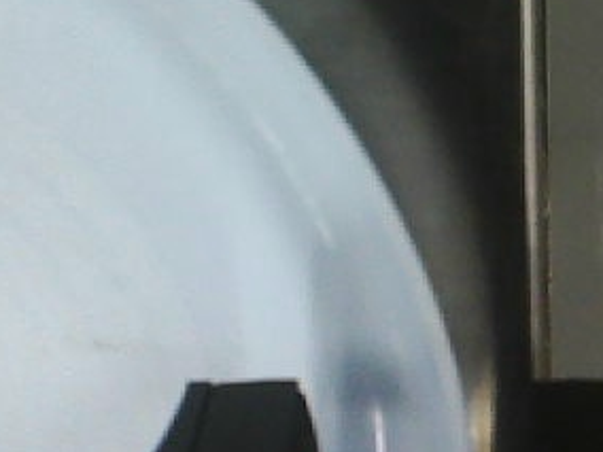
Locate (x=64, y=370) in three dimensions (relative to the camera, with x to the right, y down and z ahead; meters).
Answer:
(-0.033, 0.020, 0.155)

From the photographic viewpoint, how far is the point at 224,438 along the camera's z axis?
100mm

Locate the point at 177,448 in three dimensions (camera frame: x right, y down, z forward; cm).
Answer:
(-1.1, 2.0, 9.9)

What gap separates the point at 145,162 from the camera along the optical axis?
0.458 feet

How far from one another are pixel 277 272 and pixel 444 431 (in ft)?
0.098

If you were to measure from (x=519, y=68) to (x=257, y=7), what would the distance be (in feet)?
0.105

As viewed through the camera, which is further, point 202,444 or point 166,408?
point 166,408

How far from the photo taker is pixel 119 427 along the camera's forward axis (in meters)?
0.156

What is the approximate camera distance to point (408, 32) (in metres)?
0.125

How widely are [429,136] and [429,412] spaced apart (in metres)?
0.034

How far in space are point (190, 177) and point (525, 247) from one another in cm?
4.4

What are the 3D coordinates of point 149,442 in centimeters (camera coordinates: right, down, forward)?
(-2.1, 3.1, 15.6)

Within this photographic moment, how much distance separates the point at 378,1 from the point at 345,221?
0.089 ft

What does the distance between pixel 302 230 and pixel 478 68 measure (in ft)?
0.099

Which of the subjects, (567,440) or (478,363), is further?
(478,363)

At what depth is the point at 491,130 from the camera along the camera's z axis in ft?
0.417

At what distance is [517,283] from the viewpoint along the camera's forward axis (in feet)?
0.429

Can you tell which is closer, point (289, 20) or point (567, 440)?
point (567, 440)

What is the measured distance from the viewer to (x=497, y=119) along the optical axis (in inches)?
4.99

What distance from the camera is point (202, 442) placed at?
10.0 centimetres

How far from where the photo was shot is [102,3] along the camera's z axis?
13.0cm
